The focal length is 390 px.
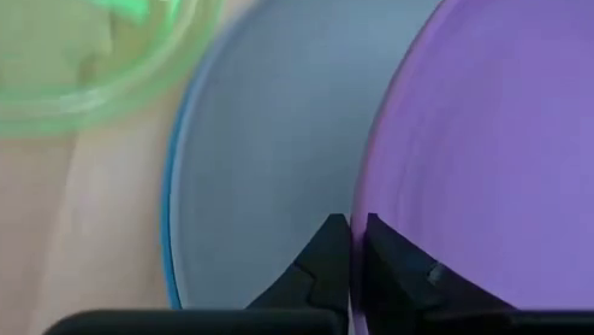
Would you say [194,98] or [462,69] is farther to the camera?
[194,98]

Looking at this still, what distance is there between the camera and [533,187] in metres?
0.129

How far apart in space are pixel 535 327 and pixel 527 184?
110 millimetres

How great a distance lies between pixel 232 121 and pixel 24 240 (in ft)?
0.267

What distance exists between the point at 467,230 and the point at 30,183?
148 mm

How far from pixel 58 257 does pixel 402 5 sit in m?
0.191

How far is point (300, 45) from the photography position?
17.4 centimetres

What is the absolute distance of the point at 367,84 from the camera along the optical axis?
0.605ft

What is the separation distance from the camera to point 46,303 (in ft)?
0.434

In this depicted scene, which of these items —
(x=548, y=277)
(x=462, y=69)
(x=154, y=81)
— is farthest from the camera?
(x=154, y=81)

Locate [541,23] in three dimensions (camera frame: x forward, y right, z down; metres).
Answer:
(0.118, 0.077, -0.045)

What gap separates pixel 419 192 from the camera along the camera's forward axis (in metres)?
0.116

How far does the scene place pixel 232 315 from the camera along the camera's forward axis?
0.117ft

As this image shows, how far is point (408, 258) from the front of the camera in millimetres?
76

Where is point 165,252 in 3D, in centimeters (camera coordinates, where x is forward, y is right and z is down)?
(14.6, -4.8, 3.1)

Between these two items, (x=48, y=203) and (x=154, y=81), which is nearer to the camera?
(x=48, y=203)

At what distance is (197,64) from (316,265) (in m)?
0.121

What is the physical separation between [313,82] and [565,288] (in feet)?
0.419

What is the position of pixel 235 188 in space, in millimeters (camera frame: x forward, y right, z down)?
(151, -24, 8)

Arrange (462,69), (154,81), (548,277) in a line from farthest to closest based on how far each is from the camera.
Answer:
(154,81)
(548,277)
(462,69)

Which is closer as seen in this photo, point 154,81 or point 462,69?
point 462,69

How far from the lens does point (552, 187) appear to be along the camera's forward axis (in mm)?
131

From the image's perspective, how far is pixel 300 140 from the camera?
0.167 metres
